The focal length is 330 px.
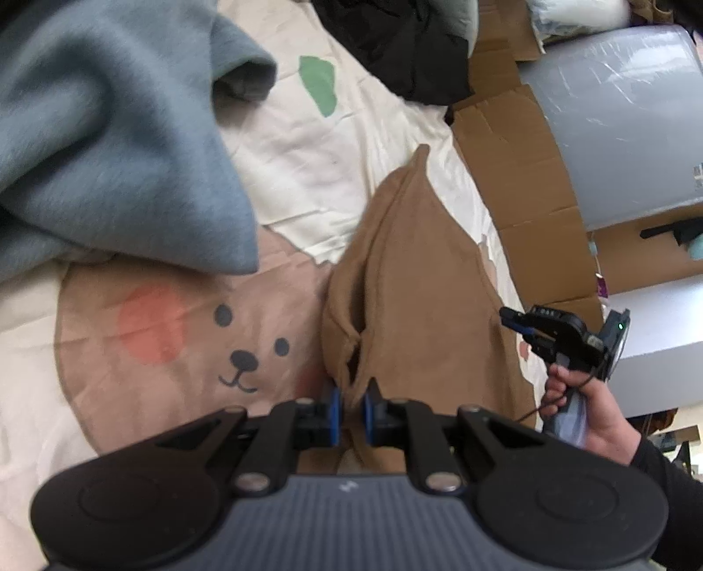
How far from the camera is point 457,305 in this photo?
0.34 meters

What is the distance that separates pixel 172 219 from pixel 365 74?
1.014 feet

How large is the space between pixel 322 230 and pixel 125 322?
0.15 metres

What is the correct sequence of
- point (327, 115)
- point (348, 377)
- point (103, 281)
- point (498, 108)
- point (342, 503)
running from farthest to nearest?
point (498, 108), point (327, 115), point (348, 377), point (103, 281), point (342, 503)

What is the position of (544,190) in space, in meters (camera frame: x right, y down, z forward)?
(0.421, -0.245, 0.579)

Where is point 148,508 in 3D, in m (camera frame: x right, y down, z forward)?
(-0.037, 0.038, 0.043)

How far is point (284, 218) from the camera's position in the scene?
0.662 feet

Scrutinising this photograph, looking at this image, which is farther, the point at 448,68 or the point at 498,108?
the point at 498,108

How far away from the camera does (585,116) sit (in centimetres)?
46.2

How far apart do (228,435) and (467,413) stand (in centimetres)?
6.9

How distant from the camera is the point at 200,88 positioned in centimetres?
11.6

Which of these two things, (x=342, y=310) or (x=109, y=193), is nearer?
(x=109, y=193)

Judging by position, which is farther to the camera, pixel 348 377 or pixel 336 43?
pixel 336 43

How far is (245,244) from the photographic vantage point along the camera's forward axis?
0.13 metres

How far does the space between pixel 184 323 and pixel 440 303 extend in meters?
0.24

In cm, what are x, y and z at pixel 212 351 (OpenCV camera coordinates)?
(-6.5, 2.2, 14.5)

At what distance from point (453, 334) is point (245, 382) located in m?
0.23

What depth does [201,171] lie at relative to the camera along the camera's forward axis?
0.10 m

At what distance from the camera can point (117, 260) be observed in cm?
11.6

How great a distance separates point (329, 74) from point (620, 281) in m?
0.98

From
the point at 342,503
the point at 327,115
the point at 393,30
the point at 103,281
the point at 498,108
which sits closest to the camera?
the point at 342,503

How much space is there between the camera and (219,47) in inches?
4.78

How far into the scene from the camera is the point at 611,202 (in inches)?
21.37
